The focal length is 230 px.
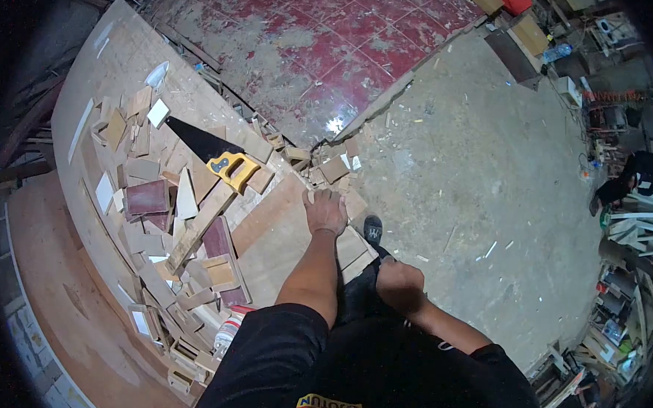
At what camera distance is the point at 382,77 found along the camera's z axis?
109.6 cm

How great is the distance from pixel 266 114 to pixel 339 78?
451 mm

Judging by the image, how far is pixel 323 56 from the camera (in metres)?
1.106

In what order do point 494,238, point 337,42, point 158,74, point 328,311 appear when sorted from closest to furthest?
point 328,311
point 158,74
point 337,42
point 494,238

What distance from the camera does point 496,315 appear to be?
146.4cm

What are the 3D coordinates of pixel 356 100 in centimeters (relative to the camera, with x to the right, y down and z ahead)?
(15.7, -56.8, 114.2)

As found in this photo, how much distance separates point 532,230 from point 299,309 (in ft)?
6.840

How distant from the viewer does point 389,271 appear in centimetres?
41.6

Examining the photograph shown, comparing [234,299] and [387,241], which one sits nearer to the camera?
[234,299]

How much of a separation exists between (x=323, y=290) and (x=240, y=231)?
1.368 ft

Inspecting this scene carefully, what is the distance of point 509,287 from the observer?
141.8cm

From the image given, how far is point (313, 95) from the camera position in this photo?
1152 millimetres

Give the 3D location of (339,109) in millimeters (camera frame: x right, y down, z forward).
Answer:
(65, -507, 1152)

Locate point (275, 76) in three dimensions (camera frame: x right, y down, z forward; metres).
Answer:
(-0.304, -0.742, 1.151)

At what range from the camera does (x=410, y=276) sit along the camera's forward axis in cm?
38.9

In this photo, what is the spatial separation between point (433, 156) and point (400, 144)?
0.736 feet

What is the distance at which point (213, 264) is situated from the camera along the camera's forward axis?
0.590m

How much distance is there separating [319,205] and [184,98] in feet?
1.936

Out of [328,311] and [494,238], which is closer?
[328,311]

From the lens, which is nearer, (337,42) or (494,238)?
(337,42)

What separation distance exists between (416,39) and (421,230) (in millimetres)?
1214

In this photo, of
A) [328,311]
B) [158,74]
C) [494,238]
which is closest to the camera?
[328,311]

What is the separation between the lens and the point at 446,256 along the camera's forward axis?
4.532ft
